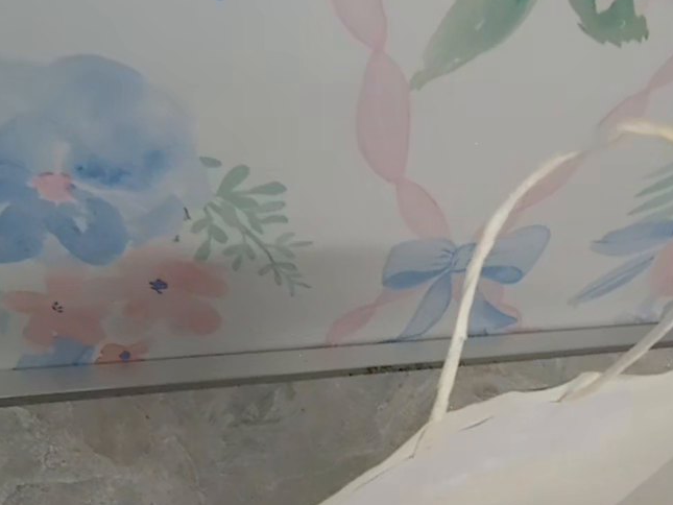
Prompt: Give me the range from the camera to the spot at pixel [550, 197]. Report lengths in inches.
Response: 21.5 inches

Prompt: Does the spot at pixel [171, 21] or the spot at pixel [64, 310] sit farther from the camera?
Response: the spot at pixel [64, 310]

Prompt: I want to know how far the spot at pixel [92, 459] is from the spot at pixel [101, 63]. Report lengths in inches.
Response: 9.1 inches

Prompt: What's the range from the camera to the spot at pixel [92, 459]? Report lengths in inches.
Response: 17.7 inches

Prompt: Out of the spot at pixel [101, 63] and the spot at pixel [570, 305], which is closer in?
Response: the spot at pixel [101, 63]

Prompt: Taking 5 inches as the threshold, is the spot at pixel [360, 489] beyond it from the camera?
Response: yes

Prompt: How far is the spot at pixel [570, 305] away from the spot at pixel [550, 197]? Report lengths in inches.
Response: 5.9 inches

